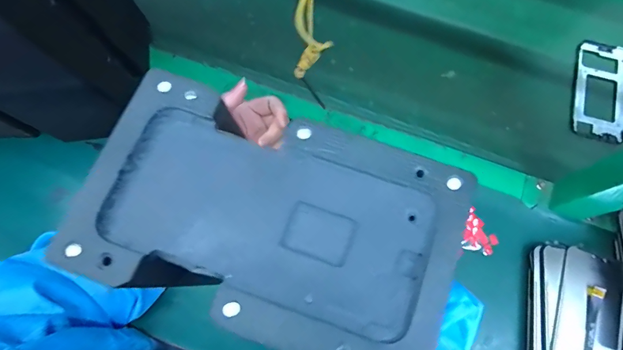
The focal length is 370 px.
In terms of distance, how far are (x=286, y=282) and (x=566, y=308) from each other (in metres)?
0.386

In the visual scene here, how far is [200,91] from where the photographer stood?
207 mm

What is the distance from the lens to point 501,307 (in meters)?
0.433

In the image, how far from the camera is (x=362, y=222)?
0.187 meters

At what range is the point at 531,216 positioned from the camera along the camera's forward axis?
452mm

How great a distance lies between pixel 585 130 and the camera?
493mm

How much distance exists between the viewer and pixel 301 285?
18.1 cm

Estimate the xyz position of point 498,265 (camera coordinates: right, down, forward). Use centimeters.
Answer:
(24.0, 11.6, 45.1)

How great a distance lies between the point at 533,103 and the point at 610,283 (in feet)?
0.860

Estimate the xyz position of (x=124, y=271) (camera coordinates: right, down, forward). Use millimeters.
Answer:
(-88, 46, 182)

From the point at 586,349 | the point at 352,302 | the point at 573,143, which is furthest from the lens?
the point at 573,143

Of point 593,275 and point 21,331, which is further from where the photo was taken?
point 593,275

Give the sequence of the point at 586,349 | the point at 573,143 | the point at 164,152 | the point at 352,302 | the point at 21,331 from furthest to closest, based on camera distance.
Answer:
the point at 573,143 > the point at 586,349 > the point at 21,331 > the point at 164,152 > the point at 352,302

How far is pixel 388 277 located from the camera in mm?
178

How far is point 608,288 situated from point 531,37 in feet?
1.436

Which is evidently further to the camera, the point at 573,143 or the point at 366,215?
the point at 573,143

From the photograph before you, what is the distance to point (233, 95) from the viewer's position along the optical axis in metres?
0.398

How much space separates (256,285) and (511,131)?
46.6cm

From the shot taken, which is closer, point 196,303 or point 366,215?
point 366,215

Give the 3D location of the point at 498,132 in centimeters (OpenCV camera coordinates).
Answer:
(26.9, -6.2, 50.5)

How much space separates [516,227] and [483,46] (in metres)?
0.282

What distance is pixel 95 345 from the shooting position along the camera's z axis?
36.1 cm

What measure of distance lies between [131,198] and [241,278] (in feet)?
0.238
